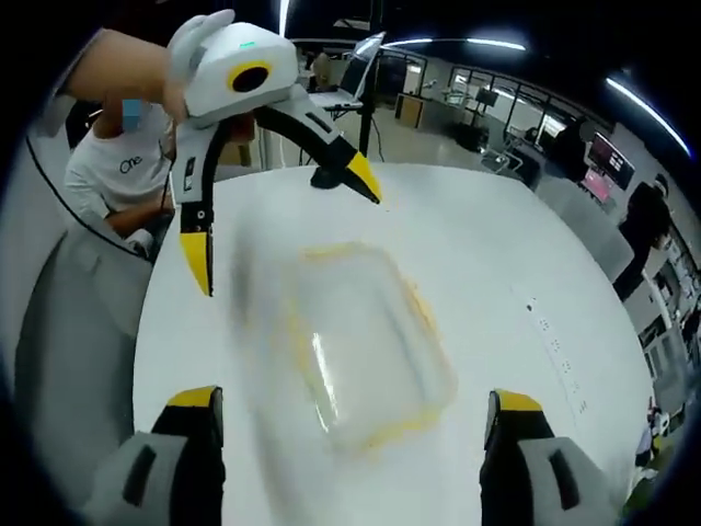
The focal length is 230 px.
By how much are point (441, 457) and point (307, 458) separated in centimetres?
13.5

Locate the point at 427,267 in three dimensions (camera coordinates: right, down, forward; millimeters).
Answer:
(113, -16, 336)

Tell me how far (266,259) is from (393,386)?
23.6 cm

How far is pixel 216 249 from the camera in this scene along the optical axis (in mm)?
318

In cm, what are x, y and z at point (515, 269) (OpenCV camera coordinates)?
(31.4, -1.9, 36.6)

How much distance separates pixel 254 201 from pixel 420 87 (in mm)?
5532

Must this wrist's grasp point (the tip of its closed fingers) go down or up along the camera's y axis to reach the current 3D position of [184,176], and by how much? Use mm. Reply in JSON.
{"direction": "up", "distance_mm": 129}

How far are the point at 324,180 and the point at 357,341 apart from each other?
0.34 meters

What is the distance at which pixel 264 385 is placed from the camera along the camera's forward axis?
20.7 cm

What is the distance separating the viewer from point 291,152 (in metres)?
2.17

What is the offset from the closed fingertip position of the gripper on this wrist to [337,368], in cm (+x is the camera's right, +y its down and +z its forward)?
(-2.7, 3.9, 10.1)

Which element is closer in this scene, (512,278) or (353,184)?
(353,184)

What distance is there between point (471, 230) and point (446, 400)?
13.39 inches

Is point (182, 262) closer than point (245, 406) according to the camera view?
No

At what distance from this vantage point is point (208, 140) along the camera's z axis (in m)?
0.12

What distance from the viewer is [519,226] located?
0.48 metres

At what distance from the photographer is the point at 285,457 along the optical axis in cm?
16.2

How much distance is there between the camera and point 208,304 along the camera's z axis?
256 mm

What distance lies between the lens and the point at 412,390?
219 mm

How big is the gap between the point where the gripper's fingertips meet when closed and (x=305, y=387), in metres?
0.12

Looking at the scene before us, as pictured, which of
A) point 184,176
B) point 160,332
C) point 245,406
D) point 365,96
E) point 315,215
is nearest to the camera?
point 184,176

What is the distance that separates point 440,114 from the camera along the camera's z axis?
362.1 cm

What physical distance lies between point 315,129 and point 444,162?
3.16 m

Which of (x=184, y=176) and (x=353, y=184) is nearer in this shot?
(x=184, y=176)

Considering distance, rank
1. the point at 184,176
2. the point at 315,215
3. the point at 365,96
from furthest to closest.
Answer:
1. the point at 365,96
2. the point at 315,215
3. the point at 184,176

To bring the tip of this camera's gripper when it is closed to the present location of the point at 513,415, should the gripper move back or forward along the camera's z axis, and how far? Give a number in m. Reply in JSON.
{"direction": "back", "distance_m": 0.063}

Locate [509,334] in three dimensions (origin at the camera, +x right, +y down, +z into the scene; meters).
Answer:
(0.228, 0.081, 0.272)
